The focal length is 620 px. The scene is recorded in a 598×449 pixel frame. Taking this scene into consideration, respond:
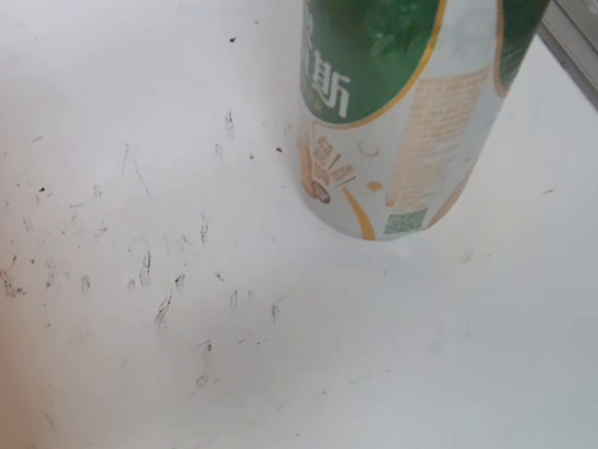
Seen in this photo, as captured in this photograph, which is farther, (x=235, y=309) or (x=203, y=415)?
(x=235, y=309)

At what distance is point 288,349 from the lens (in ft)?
0.783

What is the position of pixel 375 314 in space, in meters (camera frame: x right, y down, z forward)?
(0.028, 0.033, 0.247)

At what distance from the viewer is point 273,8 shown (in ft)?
1.045

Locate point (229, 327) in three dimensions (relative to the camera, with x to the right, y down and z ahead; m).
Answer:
(-0.028, 0.038, 0.242)

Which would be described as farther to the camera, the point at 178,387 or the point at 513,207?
the point at 513,207

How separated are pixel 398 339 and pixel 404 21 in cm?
11.4

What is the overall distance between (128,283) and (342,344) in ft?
0.291

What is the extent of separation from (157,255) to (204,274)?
0.071 ft

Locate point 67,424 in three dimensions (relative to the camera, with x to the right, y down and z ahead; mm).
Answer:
(-88, 71, 219)

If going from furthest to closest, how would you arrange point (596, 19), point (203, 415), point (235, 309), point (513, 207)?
point (596, 19), point (513, 207), point (235, 309), point (203, 415)

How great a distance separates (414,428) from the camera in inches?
8.96

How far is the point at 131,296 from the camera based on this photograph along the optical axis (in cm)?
24.6

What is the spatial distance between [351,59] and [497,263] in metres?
0.113

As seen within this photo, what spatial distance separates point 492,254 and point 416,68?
10.7 centimetres

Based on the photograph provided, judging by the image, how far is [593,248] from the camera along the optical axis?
26.4cm

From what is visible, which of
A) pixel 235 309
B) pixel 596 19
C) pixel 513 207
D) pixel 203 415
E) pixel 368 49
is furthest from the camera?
pixel 596 19

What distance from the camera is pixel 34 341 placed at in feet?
0.769

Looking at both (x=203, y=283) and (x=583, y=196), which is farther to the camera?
(x=583, y=196)

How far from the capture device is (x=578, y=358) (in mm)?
243

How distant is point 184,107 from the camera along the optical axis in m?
0.290

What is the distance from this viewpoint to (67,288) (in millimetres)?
246
